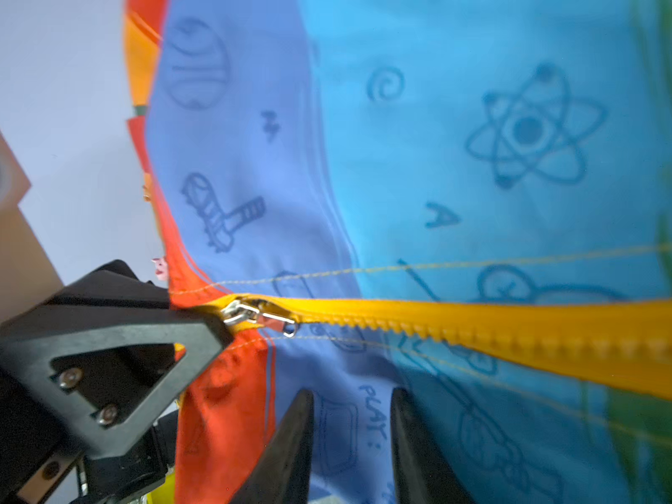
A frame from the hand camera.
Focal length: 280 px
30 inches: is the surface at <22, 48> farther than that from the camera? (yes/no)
No
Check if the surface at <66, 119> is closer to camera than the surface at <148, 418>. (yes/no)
No
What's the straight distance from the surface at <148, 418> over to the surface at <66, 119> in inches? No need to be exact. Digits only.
22
